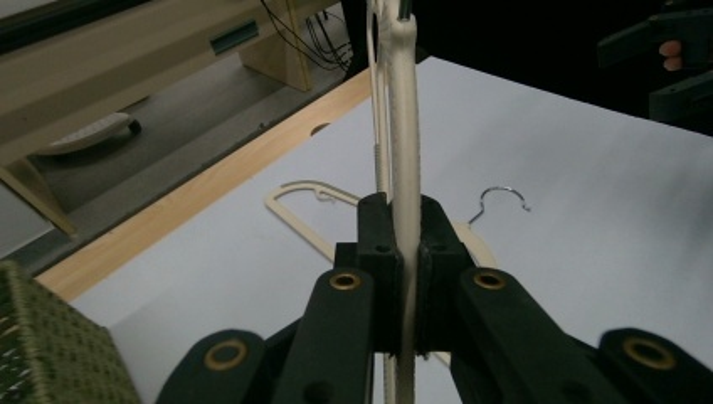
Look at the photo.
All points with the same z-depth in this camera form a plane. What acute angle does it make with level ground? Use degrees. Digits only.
43
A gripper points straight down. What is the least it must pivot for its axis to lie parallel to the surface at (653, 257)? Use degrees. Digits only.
90
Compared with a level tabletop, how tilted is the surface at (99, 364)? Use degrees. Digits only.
89
